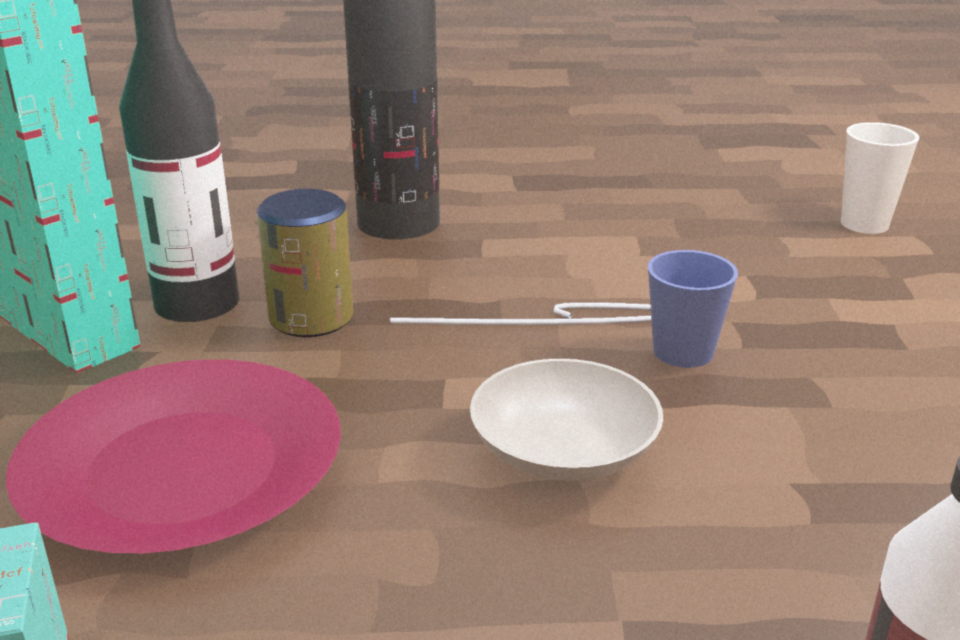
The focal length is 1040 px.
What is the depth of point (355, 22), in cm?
96.5
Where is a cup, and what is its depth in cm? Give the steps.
Pixel: (686, 308)
Edges: (693, 251), (693, 367)
Apparent span = 367 − 251 = 116 px
True span ≈ 9.7 cm
Distance = focal length × true span / apparent span = 1040 × 9.7 / 116 = 87.0 cm
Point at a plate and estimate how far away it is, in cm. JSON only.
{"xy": [173, 456], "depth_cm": 73.3}
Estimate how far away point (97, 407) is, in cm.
76.7
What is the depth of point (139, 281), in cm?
97.9
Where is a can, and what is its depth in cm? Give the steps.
Pixel: (306, 261)
Edges: (300, 189), (310, 336)
Apparent span = √((310 − 300)² + (336 − 189)²) = 147 px
True span ≈ 12.5 cm
Distance = focal length × true span / apparent span = 1040 × 12.5 / 147 = 88.4 cm
